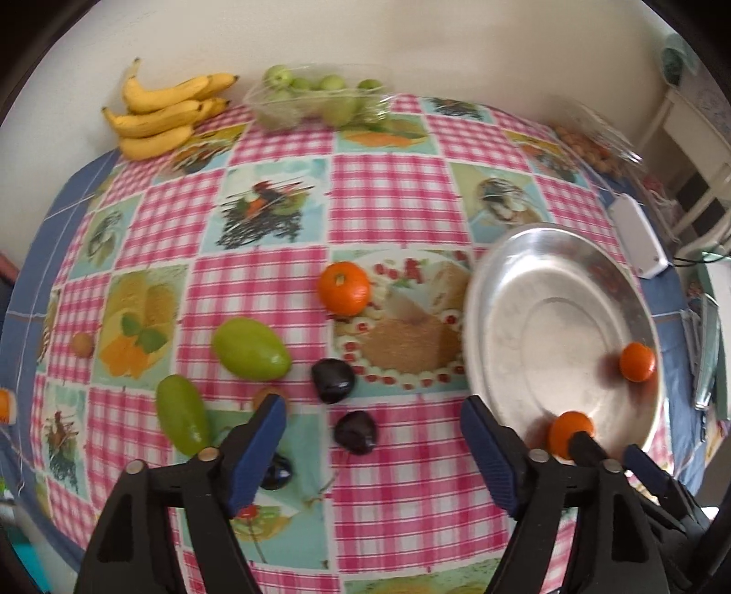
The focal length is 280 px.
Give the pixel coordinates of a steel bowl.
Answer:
(484, 292)

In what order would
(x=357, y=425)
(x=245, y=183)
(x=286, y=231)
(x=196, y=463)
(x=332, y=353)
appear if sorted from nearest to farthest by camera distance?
1. (x=196, y=463)
2. (x=357, y=425)
3. (x=332, y=353)
4. (x=286, y=231)
5. (x=245, y=183)

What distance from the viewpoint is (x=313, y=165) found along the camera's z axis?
0.254 meters

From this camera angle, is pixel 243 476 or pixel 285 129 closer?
pixel 243 476

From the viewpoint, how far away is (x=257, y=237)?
0.721 feet

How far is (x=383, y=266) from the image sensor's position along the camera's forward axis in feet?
0.703

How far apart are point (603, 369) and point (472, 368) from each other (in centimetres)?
16.0

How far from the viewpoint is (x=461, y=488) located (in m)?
0.157

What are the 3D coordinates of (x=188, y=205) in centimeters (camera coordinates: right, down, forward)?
(-19.3, -12.3, 23.3)

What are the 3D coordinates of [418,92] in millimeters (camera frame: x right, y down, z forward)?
(76, -363, 330)

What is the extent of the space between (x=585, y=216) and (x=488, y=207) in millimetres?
154

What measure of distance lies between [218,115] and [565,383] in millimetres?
573

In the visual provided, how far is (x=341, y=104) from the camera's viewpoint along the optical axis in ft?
0.806

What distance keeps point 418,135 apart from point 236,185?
217mm

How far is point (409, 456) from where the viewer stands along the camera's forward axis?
166mm

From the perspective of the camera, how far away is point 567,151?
31.3 cm

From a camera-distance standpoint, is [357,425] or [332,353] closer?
[357,425]

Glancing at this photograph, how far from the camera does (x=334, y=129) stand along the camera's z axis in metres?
0.279
